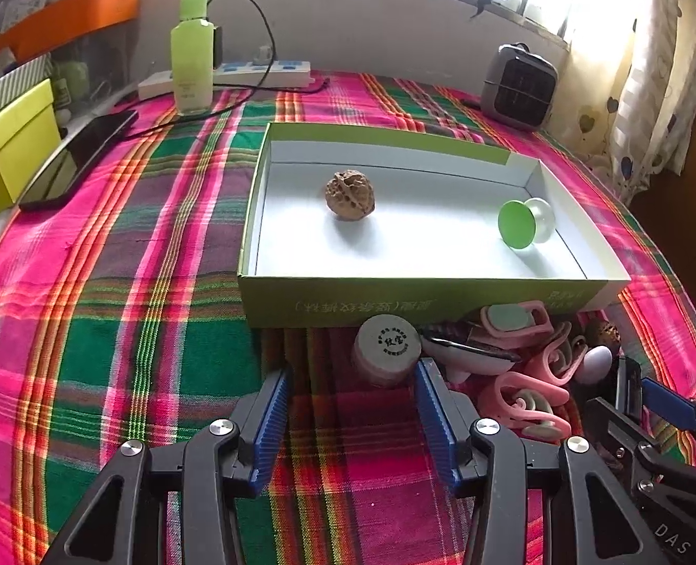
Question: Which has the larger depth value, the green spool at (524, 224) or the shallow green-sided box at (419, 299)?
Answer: The green spool

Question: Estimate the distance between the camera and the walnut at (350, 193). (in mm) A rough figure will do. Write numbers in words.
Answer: One hundred seventy-three millimetres

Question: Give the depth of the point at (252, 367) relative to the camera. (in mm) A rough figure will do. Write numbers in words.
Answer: One hundred twenty-seven millimetres

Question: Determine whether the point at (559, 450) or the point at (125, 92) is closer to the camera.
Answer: The point at (559, 450)

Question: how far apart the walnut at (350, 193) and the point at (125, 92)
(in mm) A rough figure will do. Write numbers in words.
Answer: Five hundred eight millimetres

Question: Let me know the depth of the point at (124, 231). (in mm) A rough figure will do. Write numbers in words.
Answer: One hundred sixty-four millimetres

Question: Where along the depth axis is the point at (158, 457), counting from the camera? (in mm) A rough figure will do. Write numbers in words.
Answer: Sixty-five millimetres

